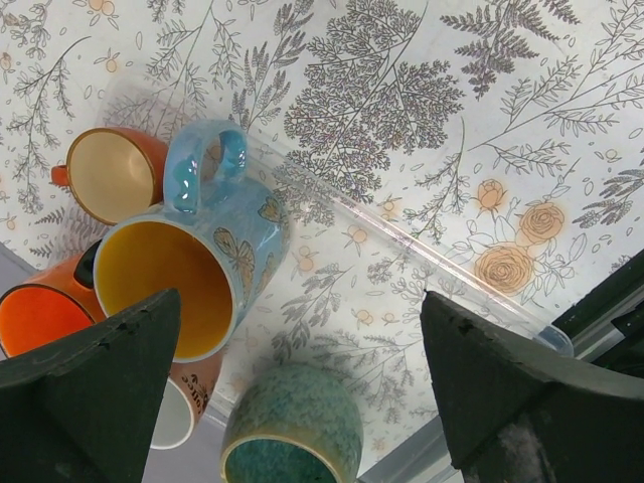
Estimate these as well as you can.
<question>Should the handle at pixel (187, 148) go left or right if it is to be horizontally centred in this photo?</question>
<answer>right</answer>
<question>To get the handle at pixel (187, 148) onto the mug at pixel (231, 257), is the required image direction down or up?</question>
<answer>down</answer>
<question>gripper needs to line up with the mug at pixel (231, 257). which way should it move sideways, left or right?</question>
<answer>left</answer>
